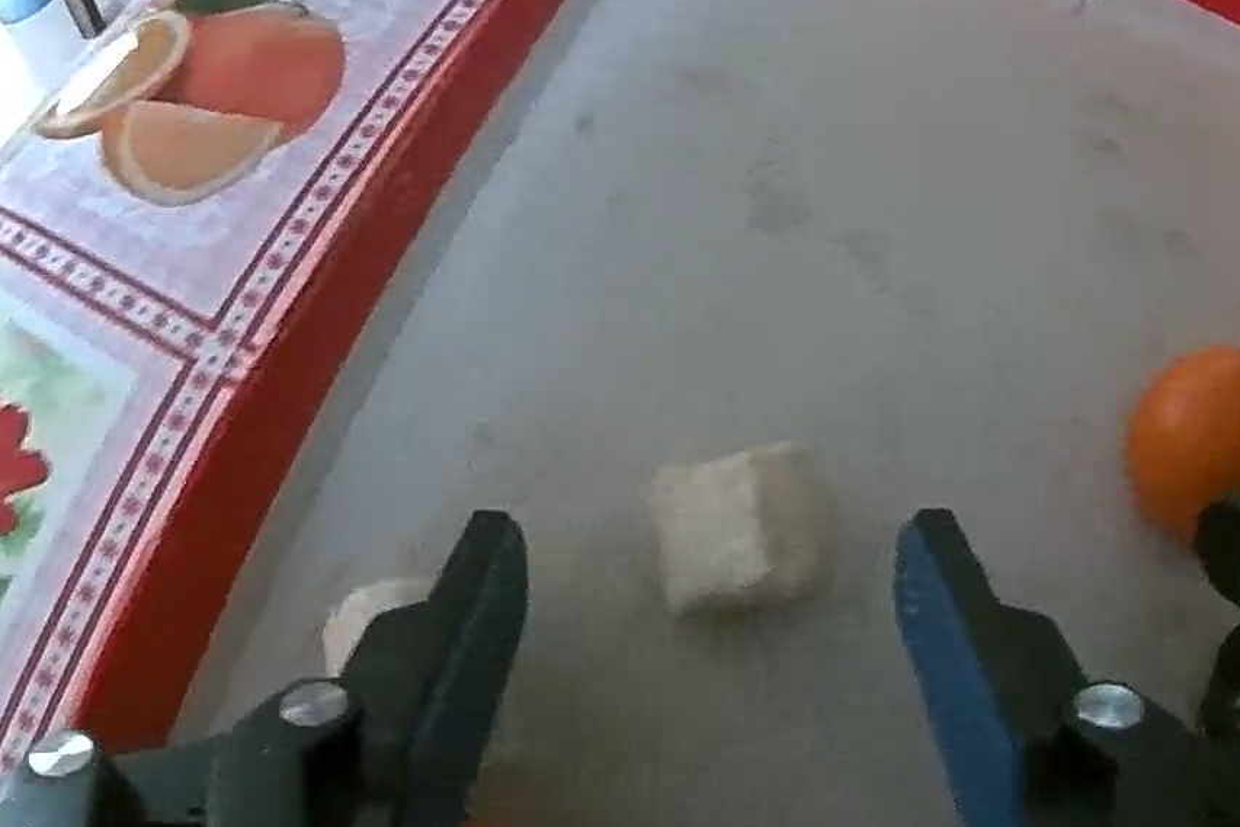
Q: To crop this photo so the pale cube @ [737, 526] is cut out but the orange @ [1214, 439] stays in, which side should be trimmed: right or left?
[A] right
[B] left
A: [B]
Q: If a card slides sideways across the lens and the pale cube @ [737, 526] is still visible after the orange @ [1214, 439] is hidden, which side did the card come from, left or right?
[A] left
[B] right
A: [B]
